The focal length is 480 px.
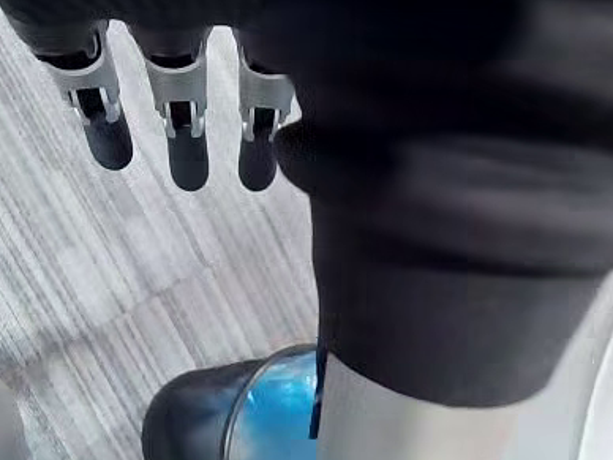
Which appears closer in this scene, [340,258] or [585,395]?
[340,258]

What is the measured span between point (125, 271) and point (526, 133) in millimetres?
590

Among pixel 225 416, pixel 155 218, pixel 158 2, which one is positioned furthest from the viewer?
pixel 155 218

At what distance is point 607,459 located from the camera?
556mm

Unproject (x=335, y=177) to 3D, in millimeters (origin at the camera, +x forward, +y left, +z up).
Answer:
(61, -4, 7)

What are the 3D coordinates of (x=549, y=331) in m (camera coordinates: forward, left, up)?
(0.065, -0.032, -0.014)

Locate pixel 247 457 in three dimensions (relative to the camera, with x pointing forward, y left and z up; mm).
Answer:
(384, 49, -188)

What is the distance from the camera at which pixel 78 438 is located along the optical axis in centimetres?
51.6

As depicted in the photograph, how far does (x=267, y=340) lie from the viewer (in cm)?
67.9

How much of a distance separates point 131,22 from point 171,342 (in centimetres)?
56.8

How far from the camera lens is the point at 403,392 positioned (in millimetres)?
68

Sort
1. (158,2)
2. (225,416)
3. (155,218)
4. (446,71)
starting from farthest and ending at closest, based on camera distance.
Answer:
(155,218), (225,416), (158,2), (446,71)

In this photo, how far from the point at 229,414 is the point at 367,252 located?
0.394m

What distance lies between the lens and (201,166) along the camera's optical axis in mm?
185

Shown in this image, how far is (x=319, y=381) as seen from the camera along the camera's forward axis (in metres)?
0.092

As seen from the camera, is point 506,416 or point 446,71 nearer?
point 446,71

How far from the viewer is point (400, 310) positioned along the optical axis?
6.3 centimetres

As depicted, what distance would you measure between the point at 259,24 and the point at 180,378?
571mm

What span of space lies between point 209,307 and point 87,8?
1.930 feet

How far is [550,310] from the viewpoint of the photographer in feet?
0.207

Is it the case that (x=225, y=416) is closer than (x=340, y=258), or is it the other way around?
(x=340, y=258)

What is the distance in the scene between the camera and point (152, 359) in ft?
1.905
